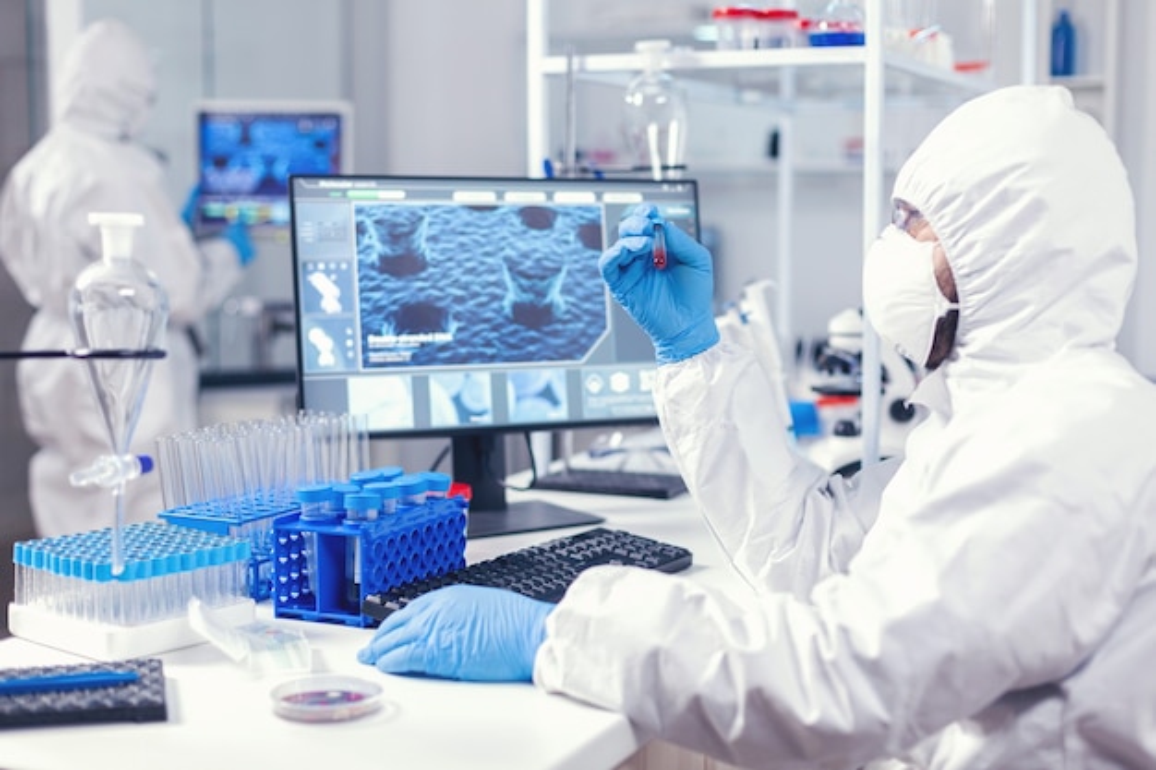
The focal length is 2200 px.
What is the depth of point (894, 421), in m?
3.329
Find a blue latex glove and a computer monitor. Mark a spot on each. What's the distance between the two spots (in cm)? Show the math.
Blue latex glove: pixel (462, 636), depth ≈ 202.8 cm
Computer monitor: pixel (471, 312), depth ≈ 269.4 cm
Offset in the image plane ≈ 32.1 cm
Depth offset = 269.4 − 202.8 = 66.6 cm
Straight-line distance = √(offset in the image plane² + depth offset²) = √(32.1² + 66.6²) = 73.9 cm
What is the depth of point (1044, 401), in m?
1.993
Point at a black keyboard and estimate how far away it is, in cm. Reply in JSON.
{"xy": [543, 567], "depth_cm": 232.0}
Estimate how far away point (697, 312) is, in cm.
243.3
